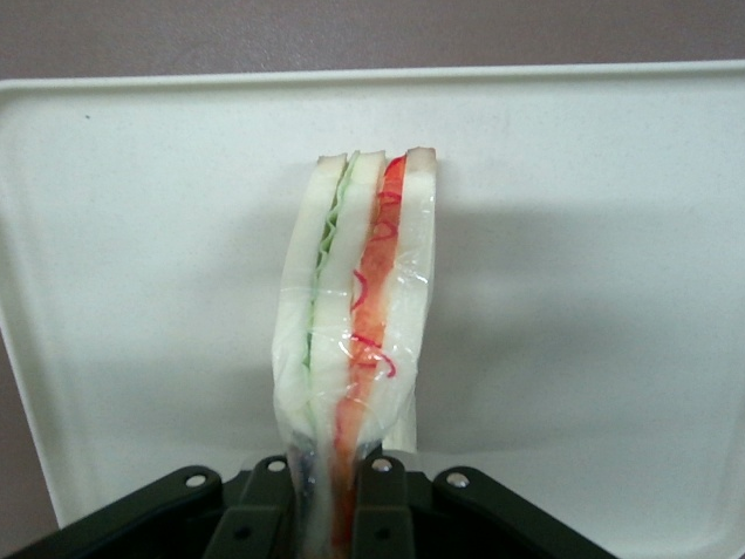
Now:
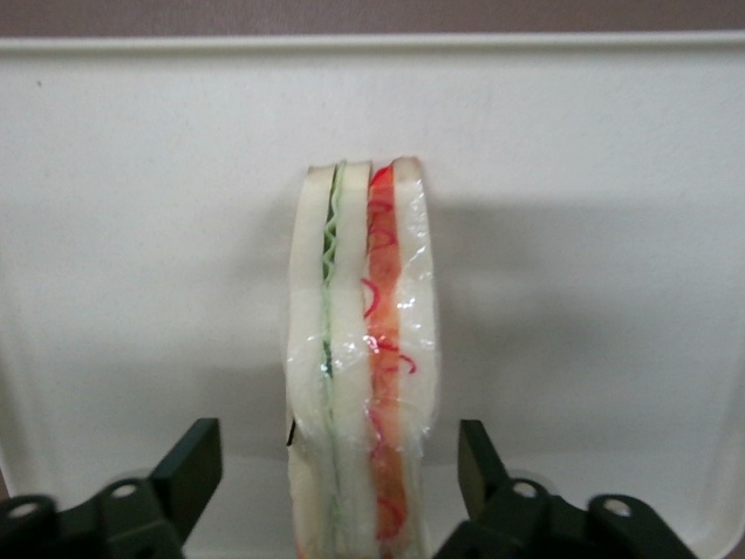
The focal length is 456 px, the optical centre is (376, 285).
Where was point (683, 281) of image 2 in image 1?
[693, 292]
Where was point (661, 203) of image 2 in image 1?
[671, 218]
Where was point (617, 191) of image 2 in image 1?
[629, 208]
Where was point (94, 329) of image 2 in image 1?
[133, 344]
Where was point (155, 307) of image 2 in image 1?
[191, 323]
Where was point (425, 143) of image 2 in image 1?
[447, 166]
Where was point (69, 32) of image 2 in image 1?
[117, 70]
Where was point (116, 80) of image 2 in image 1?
[158, 112]
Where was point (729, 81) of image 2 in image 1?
[733, 104]
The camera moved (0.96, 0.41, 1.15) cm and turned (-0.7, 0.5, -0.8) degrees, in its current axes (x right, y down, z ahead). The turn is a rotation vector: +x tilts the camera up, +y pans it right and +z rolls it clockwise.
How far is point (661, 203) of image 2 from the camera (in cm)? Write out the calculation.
Same point in image 1: (671, 218)
Lens distortion: small
With the camera's turn undone = (671, 218) rotated by (0.7, -0.5, 0.8) degrees = (667, 217)
Disparity in y = 217 - 203 = 14 px
Pixels from centre = 217 - 285 = -68 px
Depth = (focal length * move down - pixels from centre * move ahead) / disparity = (456 * 0.41 - (-68) * 1.15) / 14 = (186.96 - (-78.2)) / 14 = 265.16 / 14 = 18.9 cm
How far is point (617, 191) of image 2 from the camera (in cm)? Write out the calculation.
Same point in image 1: (629, 208)
Lens distortion: small
With the camera's turn undone = (629, 208) rotated by (0.7, -0.5, 0.8) degrees = (625, 206)
Disparity in y = 206 - 191 = 15 px
Pixels from centre = 206 - 285 = -79 px
Depth = (focal length * move down - pixels from centre * move ahead) / disparity = (456 * 0.41 - (-79) * 1.15) / 15 = (186.96 - (-90.85)) / 15 = 277.81 / 15 = 18.5 cm
